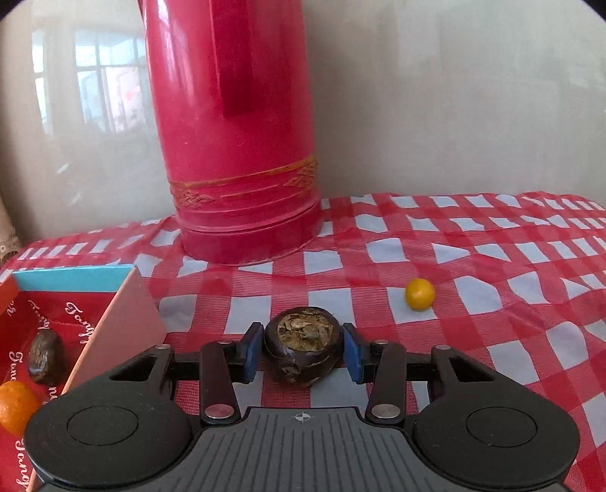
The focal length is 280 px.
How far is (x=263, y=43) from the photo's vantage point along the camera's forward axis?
0.15 metres

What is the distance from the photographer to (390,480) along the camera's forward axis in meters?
0.04

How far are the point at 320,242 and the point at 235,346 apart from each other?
0.541 ft

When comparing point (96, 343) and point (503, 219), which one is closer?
point (96, 343)

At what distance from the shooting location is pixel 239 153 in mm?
193

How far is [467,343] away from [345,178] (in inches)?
10.45

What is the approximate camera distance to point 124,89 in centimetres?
27.6

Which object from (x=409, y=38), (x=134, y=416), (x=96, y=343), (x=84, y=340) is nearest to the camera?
(x=134, y=416)

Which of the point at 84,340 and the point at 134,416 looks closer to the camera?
the point at 134,416

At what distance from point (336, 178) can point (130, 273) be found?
28.4 centimetres

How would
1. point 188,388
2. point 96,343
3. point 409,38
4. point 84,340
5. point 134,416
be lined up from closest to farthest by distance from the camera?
point 134,416 → point 96,343 → point 188,388 → point 84,340 → point 409,38

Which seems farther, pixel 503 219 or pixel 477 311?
pixel 503 219

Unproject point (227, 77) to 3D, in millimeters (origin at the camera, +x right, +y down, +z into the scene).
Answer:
(-49, -119, 151)

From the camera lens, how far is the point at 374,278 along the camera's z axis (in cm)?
20.8

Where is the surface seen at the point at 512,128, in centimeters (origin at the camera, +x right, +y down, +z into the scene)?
(31.4, -19.9, 30.0)

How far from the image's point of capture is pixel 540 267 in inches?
7.68

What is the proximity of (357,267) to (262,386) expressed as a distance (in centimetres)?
12.0

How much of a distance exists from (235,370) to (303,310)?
55 mm

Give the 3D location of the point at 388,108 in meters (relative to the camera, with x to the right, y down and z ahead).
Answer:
(0.107, -0.192, 0.305)

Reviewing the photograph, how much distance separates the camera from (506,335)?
14.9 centimetres

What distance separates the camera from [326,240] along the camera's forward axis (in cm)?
25.9

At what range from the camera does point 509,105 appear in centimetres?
28.2

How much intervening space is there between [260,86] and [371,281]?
0.533 feet
